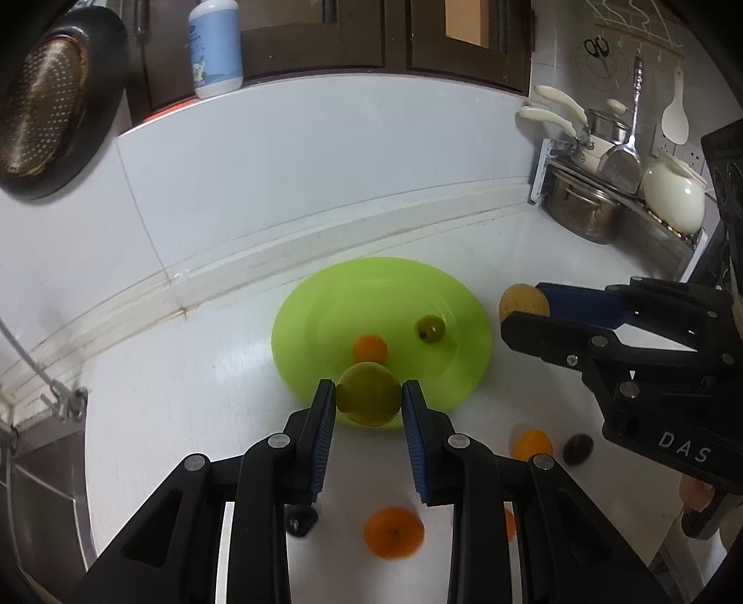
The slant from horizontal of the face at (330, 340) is 3 degrees.
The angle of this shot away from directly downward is 47 degrees.
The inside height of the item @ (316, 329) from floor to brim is 15 mm.
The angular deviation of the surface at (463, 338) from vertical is 72 degrees.
